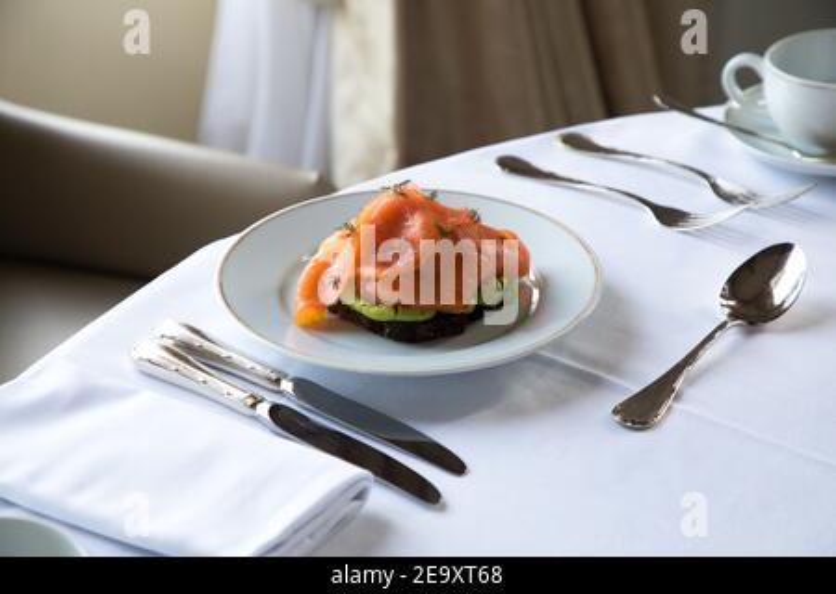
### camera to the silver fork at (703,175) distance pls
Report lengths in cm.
134 cm

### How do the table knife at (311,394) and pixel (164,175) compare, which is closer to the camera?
the table knife at (311,394)

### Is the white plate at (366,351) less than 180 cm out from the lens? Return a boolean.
true

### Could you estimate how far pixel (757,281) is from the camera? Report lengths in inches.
47 in

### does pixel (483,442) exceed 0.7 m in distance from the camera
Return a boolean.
true

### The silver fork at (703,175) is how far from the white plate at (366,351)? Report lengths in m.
0.36 m

